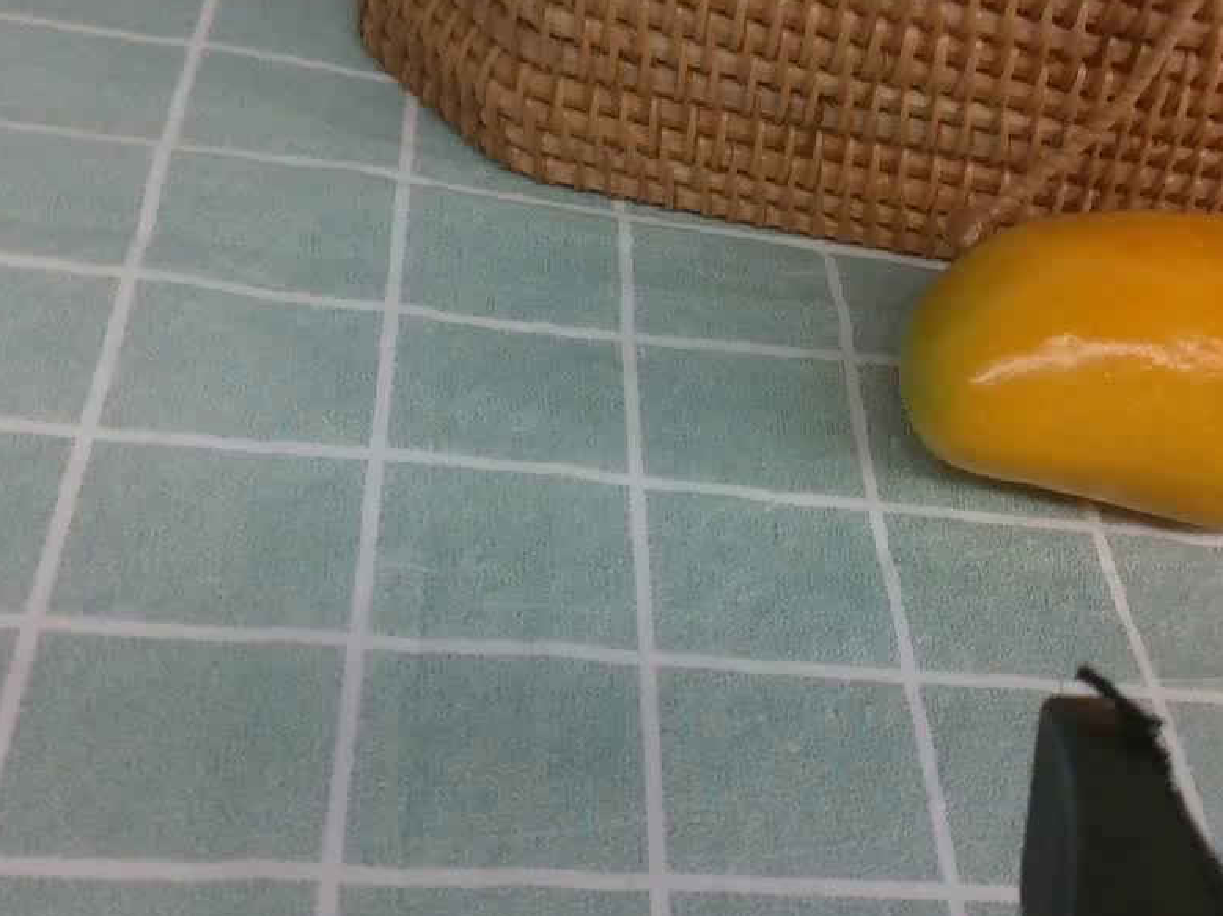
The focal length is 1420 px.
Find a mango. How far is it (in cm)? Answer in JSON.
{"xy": [1187, 370], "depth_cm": 26.0}
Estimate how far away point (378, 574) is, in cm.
24.3
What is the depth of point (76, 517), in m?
0.236
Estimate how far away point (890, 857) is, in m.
0.231
